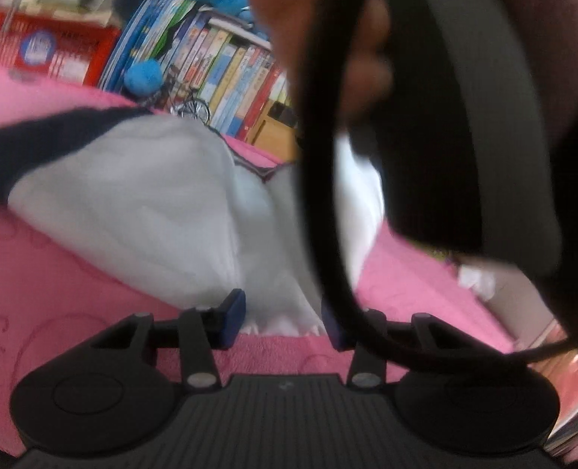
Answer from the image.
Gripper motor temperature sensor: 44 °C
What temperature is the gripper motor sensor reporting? The gripper motor sensor is reporting 44 °C.
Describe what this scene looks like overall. A rumpled white cloth with dark parts lies on a pink surface, with black gripper jaws in front of it. A row of books and a red basket stand behind it. A blurry dark object and a black cable block much of the upper right.
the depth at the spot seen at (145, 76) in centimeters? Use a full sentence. The estimated depth of the spot seen at (145, 76) from the camera is 41.3cm.
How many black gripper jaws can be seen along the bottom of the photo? There are two black gripper jaws along the bottom.
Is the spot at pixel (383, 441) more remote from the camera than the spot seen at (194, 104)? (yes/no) No
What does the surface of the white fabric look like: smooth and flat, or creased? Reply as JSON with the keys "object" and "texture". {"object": "white fabric", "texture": "creased"}
